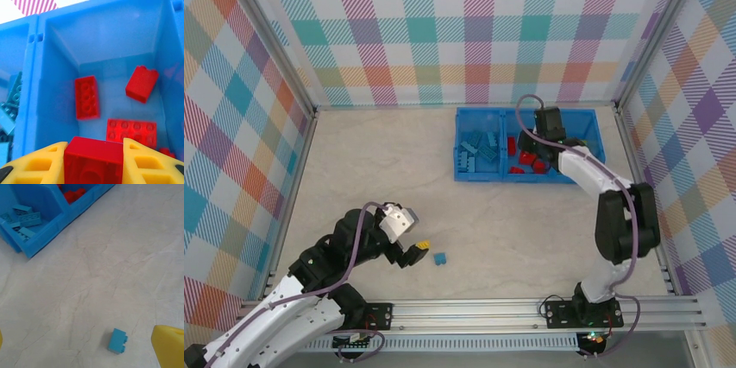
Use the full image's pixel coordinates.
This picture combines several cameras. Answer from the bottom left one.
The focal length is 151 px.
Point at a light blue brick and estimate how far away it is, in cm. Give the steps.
Pixel: (117, 341)
Edge pixels: (114, 352), (122, 330)
Apparent size = √((122 − 114)² + (352 − 330)²) = 23 px
Physical size ≈ 3.5 cm
Depth = focal length × physical size ÷ apparent size = 151 × 3.5 ÷ 23 = 23.0 cm
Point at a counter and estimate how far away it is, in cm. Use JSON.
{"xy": [108, 260], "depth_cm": 35.1}
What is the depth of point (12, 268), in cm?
37.4
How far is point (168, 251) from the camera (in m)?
0.344
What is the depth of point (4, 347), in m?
0.275
